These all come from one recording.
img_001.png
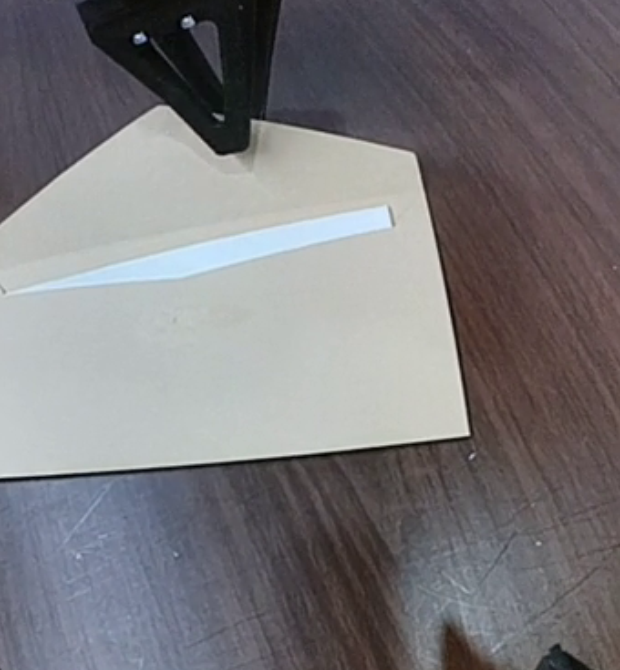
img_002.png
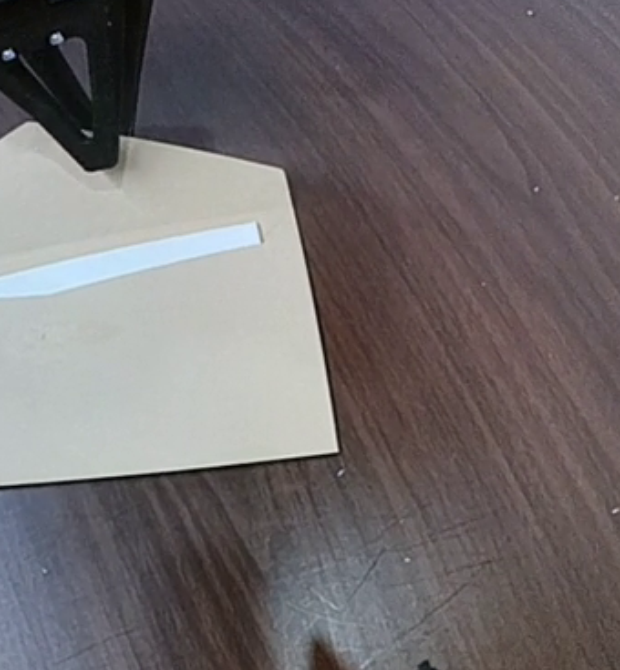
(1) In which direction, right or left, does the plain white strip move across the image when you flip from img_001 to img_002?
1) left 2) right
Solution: 1) left
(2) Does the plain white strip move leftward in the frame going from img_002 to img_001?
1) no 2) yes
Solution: 1) no
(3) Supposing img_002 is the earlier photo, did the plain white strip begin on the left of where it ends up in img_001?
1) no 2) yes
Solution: 2) yes
